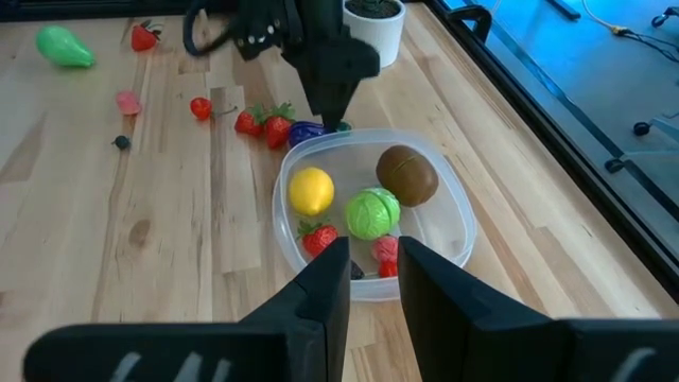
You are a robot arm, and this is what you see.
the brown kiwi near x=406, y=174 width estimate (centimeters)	4
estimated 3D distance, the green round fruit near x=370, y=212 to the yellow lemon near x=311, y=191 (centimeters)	6
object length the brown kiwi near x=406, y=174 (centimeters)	6
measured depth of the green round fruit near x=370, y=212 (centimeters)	31
